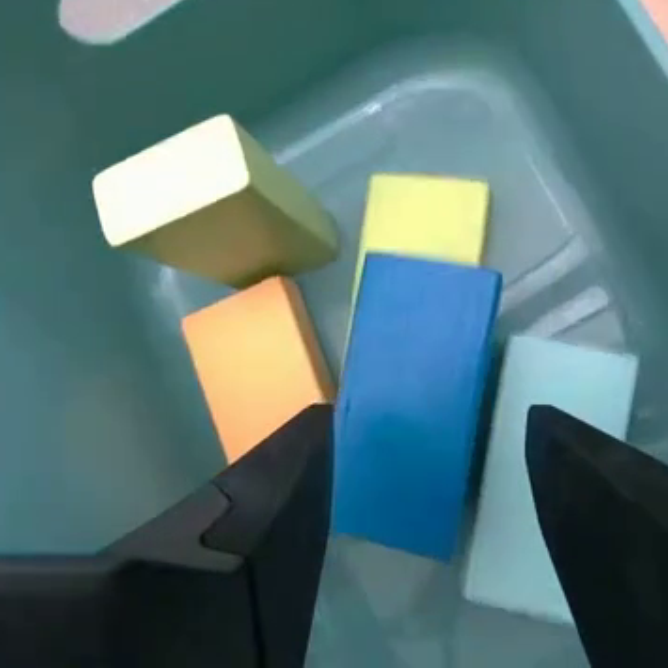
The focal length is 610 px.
nearest pick (the teal bin, the blue block @ (418, 354)) - The blue block
the blue block @ (418, 354) width estimate - 1 in
